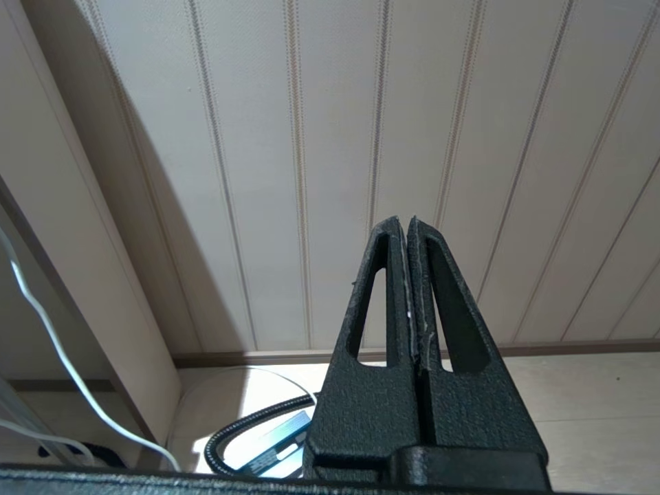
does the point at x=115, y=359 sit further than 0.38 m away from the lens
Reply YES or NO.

YES

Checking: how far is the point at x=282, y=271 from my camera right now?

0.978 m

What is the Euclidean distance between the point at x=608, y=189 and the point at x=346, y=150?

0.503 m

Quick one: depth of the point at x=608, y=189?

0.802 m

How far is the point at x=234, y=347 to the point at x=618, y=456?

0.956 m

